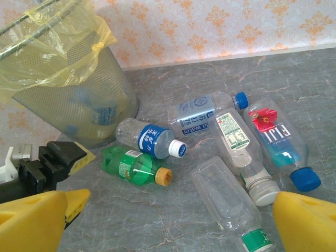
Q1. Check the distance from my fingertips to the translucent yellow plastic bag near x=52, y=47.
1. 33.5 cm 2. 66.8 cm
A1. 1. 33.5 cm

